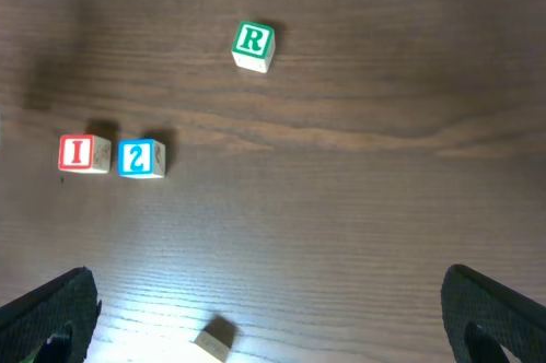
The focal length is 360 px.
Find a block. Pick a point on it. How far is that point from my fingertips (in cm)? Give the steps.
Where the fingertips would meet: at (262, 294), depth ≈ 9.5 cm
Block: at (253, 45), depth ≈ 29.8 cm
Ahead = object depth - fingertip depth = 29.8 - 9.5 = 20.3 cm
Right of the fingertips ≈ -0.8 cm
Down from the fingertips ≈ -13.5 cm
Straight-line distance = sqrt(ahead^2 + right^2 + down^2) = sqrt(20.3^2 + (-0.8)^2 + (-13.5)^2) = 24.4 cm
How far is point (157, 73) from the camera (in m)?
0.333
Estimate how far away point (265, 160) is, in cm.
31.5
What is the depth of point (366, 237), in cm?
30.1
